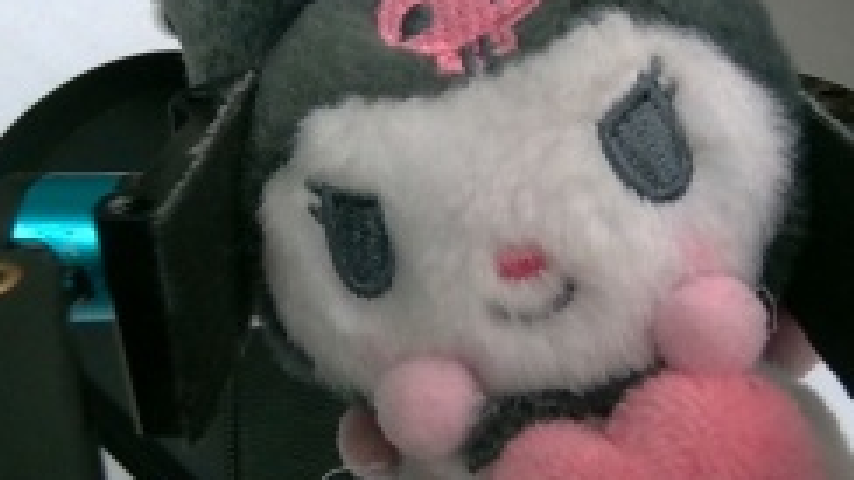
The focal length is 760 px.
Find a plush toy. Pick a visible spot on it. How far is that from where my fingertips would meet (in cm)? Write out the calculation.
Where the fingertips would meet: pixel (507, 208), depth ≈ 11.2 cm
Plush toy: pixel (523, 155), depth ≈ 8.0 cm
Ahead = object depth - fingertip depth = 8.0 - 11.2 = -3.2 cm
Right of the fingertips ≈ -0.1 cm
Down from the fingertips ≈ -0.7 cm
Straight-line distance = √(ahead² + right² + down²) = √((-3.2)² + (-0.1)² + (-0.7)²) = 3.3 cm
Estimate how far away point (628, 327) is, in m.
0.078
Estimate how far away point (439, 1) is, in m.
0.089
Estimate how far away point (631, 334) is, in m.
0.078
